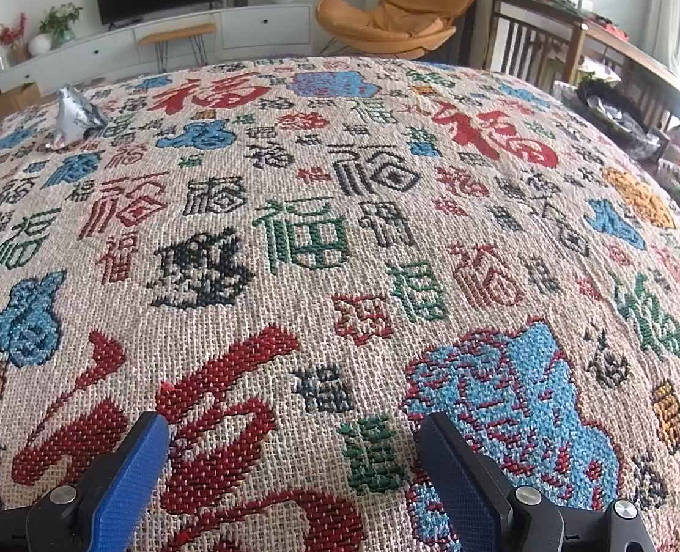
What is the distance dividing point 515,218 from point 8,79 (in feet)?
10.807

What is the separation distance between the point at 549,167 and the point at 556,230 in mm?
96

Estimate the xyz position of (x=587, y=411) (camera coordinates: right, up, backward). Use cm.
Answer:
(10.5, -5.1, -12.5)

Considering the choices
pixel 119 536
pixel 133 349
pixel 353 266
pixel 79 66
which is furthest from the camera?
pixel 79 66

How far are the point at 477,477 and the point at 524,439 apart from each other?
55mm

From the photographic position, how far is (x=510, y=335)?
0.148m

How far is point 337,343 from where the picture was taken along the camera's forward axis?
13.8 centimetres

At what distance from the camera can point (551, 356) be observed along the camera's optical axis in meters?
0.142

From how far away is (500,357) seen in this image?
139 mm

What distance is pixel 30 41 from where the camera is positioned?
166.1 cm

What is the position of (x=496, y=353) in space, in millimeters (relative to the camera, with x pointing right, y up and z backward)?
(64, -29, -141)

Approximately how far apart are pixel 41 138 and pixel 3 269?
21.7cm

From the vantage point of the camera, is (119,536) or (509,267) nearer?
(119,536)

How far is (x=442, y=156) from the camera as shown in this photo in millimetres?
253

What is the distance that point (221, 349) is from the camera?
0.132 metres

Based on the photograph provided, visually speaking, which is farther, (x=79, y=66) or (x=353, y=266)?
(x=79, y=66)

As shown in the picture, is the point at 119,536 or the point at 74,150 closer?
the point at 119,536

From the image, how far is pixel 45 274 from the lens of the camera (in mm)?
151

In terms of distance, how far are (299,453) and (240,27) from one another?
2.694 metres

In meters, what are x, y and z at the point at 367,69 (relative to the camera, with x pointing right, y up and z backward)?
(0.039, 0.248, -0.407)

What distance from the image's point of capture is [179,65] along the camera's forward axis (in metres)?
2.113

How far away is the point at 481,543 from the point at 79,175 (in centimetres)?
29.8

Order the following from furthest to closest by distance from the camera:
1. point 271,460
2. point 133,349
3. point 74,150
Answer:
point 74,150
point 133,349
point 271,460
